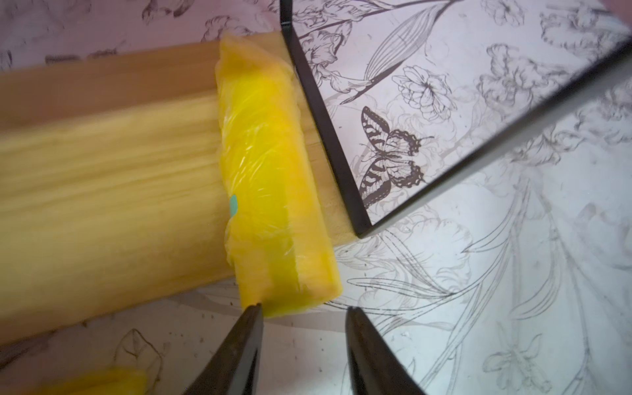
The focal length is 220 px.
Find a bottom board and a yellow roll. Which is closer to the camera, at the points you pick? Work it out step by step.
Bottom board: pixel (103, 171), depth ≈ 15.2 cm
Yellow roll: pixel (270, 191), depth ≈ 10.9 cm
Comparison: 10.9 < 15.2
Closer to the camera: yellow roll
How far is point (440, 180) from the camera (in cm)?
7.0
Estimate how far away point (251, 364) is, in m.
0.086
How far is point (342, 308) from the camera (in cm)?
14.1
